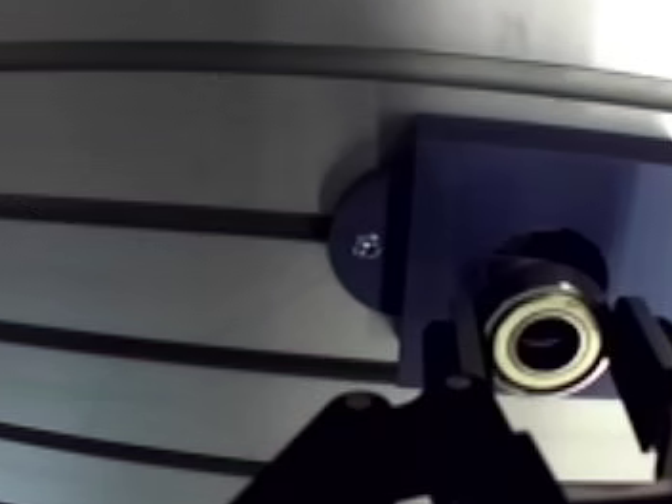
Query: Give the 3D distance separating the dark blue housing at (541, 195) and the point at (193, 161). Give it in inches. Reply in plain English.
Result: Best guess: 3.9 inches.
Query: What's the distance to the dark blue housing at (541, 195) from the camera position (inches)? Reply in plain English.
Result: Depth: 7.0 inches.
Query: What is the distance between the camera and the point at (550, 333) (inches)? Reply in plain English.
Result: It's 6.9 inches away.
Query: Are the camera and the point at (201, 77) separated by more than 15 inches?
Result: No
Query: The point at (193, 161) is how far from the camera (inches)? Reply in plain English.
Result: It's 8.3 inches away.
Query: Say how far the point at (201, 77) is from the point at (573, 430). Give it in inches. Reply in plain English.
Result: Estimated: 6.7 inches.
